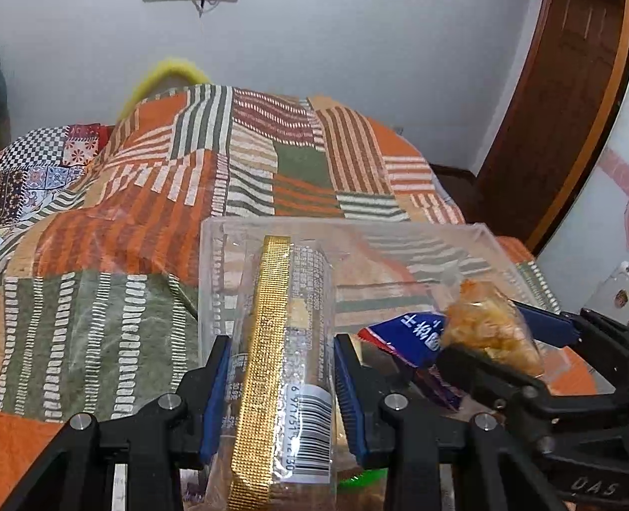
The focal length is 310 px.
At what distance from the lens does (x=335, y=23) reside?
117.0 centimetres

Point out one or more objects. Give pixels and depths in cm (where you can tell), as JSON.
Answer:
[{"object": "wooden door", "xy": [554, 108]}, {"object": "patchwork quilt", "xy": [109, 242], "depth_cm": 21.7}, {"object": "clear plastic box", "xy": [458, 242]}, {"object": "blue snack bag", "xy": [403, 332], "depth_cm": 20.9}, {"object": "barcode", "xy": [311, 434], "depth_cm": 7.9}]

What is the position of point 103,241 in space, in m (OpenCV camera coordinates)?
(-0.177, -0.014, 0.215)

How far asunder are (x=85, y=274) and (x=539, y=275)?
0.52 meters

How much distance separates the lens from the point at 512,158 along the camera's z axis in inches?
69.86

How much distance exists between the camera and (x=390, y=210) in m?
0.54

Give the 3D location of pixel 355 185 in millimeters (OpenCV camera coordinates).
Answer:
(79, -130, 562)

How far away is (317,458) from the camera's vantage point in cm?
7.5

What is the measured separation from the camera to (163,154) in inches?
16.68

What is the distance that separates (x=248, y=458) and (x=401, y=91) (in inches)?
74.00

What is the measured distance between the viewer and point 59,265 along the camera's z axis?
0.637 feet

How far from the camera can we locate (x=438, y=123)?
179.5 centimetres

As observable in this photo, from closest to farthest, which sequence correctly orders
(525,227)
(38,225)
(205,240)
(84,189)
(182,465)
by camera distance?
(182,465) < (205,240) < (38,225) < (84,189) < (525,227)

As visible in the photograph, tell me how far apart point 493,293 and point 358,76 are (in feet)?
5.29

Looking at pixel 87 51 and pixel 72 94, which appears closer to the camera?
pixel 87 51

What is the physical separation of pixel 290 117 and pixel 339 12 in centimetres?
101.8

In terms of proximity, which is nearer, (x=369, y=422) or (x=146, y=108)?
(x=369, y=422)

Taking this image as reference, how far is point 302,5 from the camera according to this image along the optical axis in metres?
1.06
